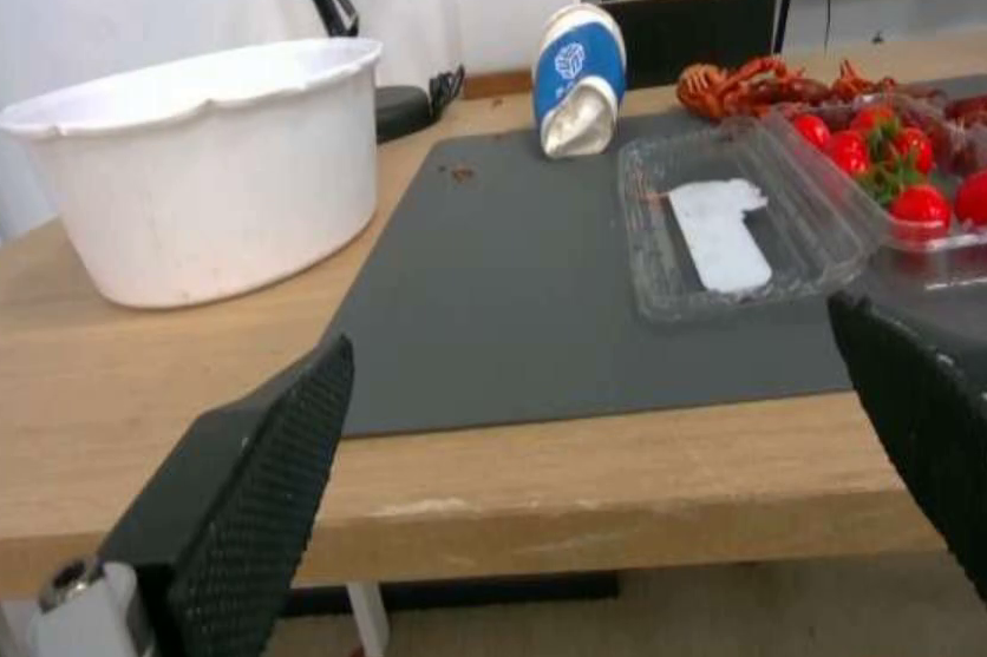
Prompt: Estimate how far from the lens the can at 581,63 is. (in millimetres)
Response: 515 mm

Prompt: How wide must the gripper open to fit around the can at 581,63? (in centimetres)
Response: 8.4 cm

